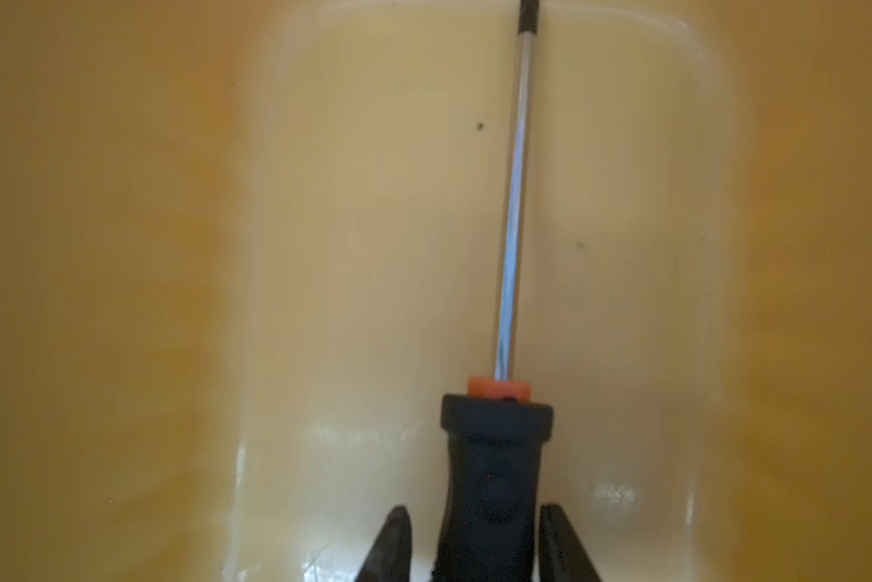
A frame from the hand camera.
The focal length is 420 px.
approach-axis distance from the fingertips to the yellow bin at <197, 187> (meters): 0.042
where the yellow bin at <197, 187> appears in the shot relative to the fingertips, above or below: above
